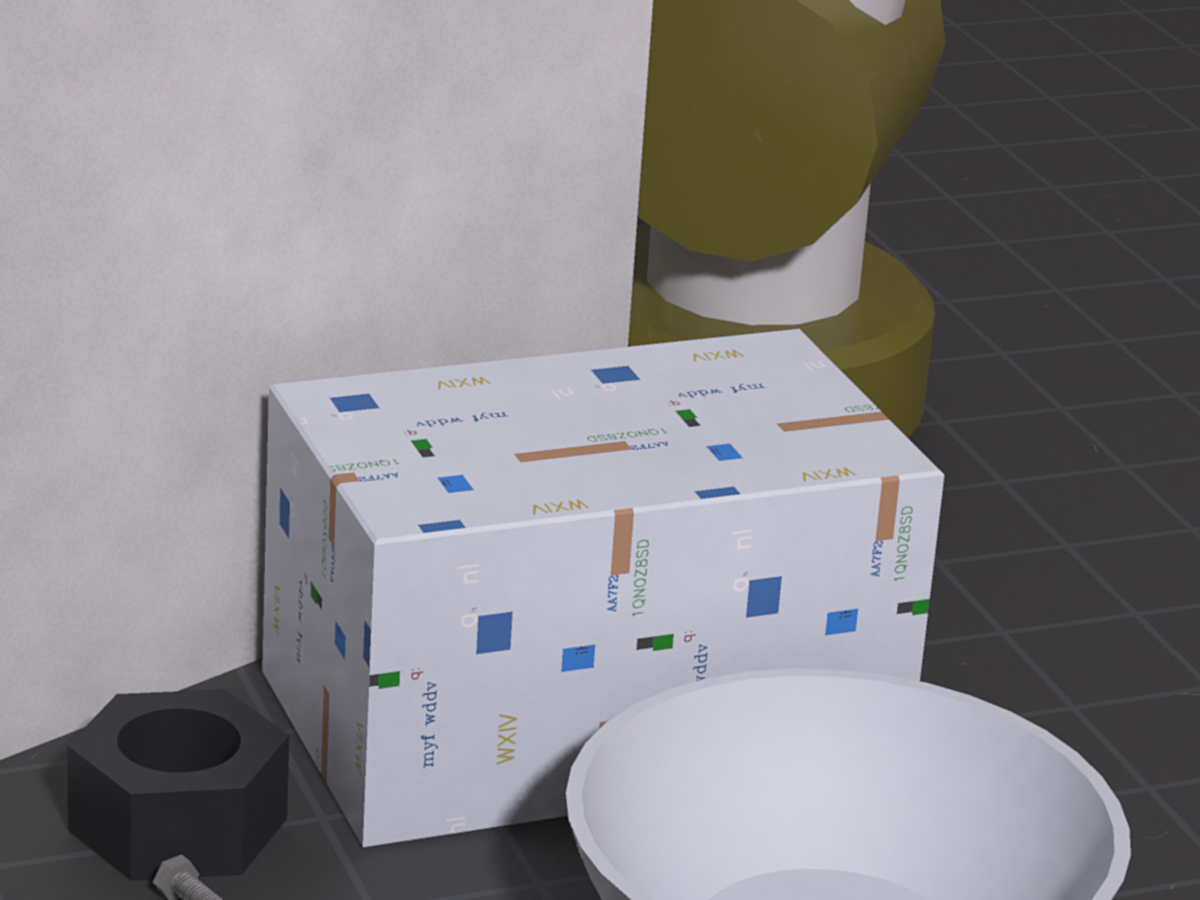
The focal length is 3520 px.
Guess how far the box at pixel (571, 559) is from the lens. (in inches) Digits only.
=> 27.5
From where the camera stands, is the spot at pixel (928, 448) or the spot at pixel (232, 314) closer?
=> spot at pixel (232, 314)
Distance of the nut at pixel (178, 782) from the lens (inches)? Digits only.
=> 27.3
